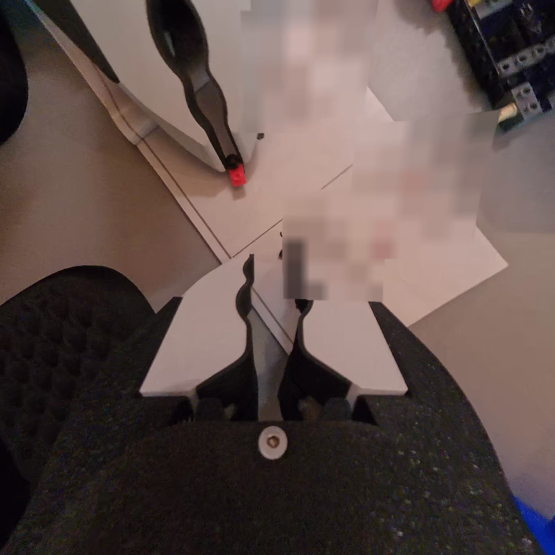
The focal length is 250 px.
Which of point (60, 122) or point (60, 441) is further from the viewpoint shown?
point (60, 122)

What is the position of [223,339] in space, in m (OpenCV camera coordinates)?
(-0.017, 0.019, 0.077)

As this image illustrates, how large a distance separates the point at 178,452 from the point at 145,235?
144 millimetres

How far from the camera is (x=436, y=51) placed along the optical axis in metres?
0.131

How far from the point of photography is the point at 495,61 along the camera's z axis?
11.8 centimetres

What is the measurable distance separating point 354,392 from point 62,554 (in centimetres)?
5.9

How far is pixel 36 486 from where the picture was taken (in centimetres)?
16.0

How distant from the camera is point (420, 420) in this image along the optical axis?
0.189 feet

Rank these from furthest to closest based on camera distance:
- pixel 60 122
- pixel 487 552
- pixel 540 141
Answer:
pixel 60 122 → pixel 540 141 → pixel 487 552

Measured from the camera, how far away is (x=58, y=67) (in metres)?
0.157

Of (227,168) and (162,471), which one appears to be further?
(227,168)

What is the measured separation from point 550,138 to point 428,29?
87 millimetres

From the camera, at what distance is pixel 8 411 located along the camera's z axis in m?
0.159

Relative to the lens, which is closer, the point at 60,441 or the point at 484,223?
the point at 60,441

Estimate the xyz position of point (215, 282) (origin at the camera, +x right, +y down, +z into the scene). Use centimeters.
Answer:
(-2.5, 0.2, 10.1)

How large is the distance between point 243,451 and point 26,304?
0.185m

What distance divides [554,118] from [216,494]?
0.702 feet

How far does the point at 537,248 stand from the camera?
0.134 meters

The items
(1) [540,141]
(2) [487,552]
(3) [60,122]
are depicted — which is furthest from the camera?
(3) [60,122]

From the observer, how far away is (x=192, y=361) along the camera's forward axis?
0.070 meters

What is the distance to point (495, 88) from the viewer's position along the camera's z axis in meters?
0.124

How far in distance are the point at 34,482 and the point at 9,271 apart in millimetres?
140

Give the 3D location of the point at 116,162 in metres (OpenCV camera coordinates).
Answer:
(-0.105, -0.075, 0.158)
